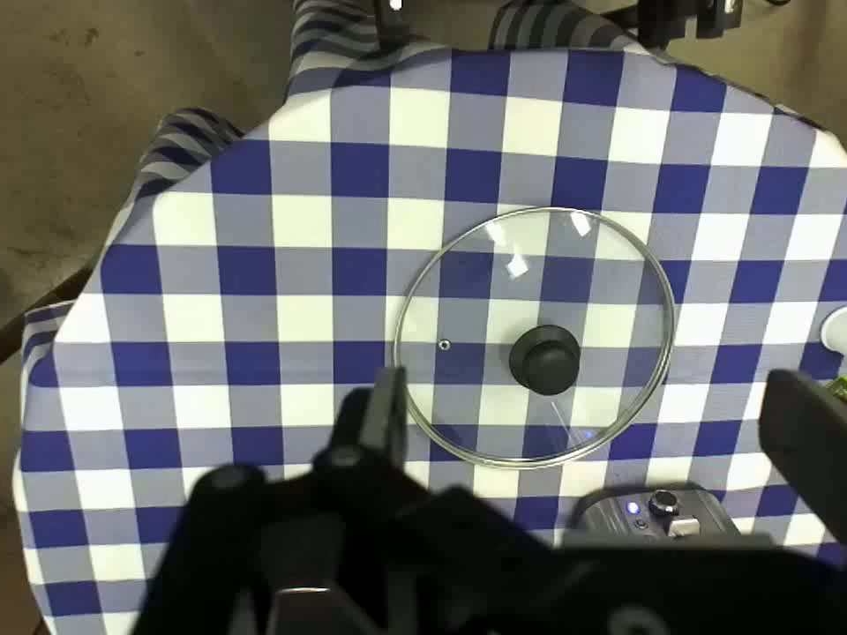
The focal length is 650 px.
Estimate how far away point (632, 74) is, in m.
0.499
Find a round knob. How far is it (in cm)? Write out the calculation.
Location: (547, 349)
Edge pixels: (509, 359), (579, 359)
Span in the image = 579 - 509 = 70 px
True span ≈ 5.9 cm
Depth = focal length * true span / span in the image = 650 * 5.9 / 70 = 54.8 cm
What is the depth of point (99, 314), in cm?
51.5
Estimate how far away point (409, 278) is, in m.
0.537
